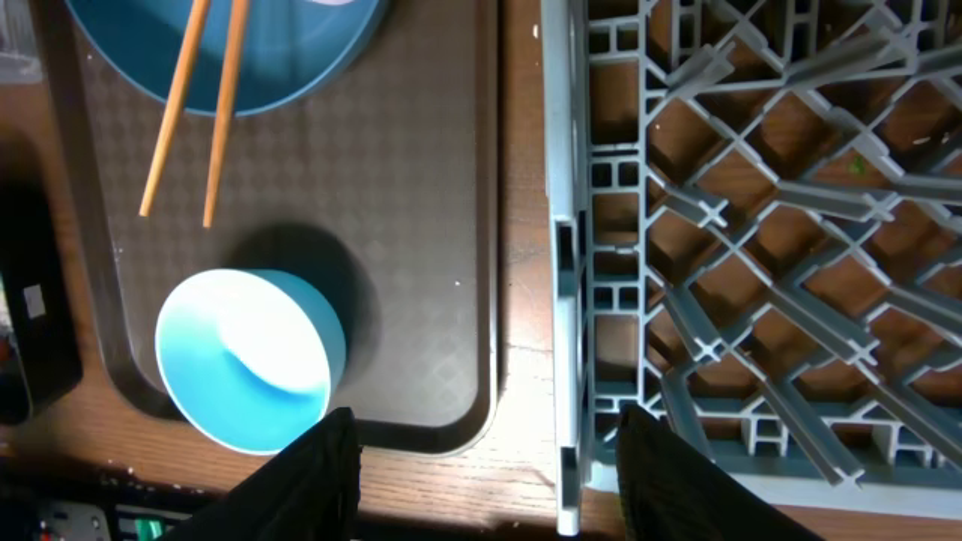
Which of the brown tray at x=358, y=181 and the light blue cup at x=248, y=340 is the closer one to the gripper's fingertips?
the brown tray
If the goal is to widen the gap to the light blue bowl at x=305, y=38, should the gripper travel up or down in the image?
down
For horizontal alignment with the stationary gripper, must the light blue bowl at x=305, y=38 be moved to the left?
no
